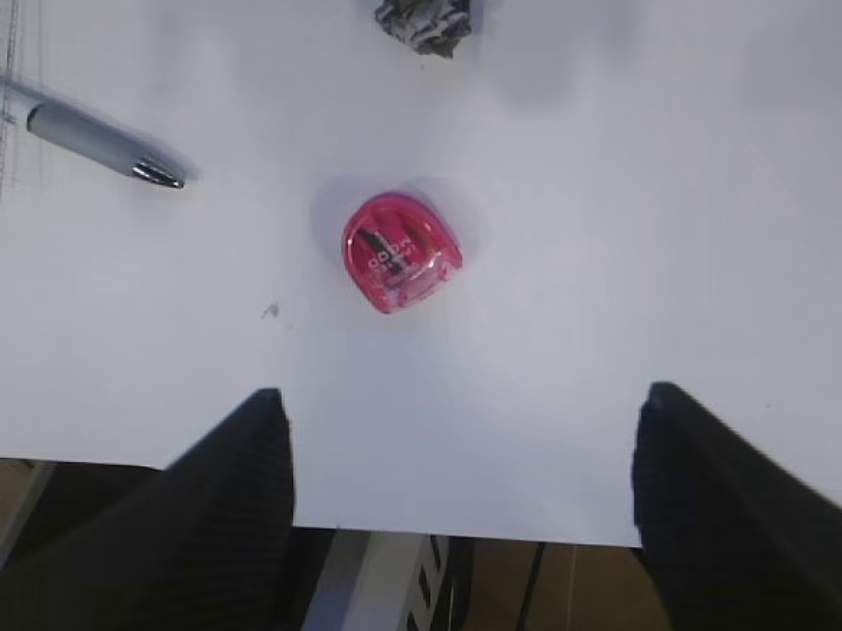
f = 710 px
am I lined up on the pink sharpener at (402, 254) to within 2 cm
no
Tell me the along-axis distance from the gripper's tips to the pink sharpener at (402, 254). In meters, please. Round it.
Looks like 0.13 m.
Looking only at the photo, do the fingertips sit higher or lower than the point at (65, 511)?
In the photo, the fingertips appear higher than the point at (65, 511).
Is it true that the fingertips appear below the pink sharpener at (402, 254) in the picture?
Yes.
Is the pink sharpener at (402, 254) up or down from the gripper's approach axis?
Move down.
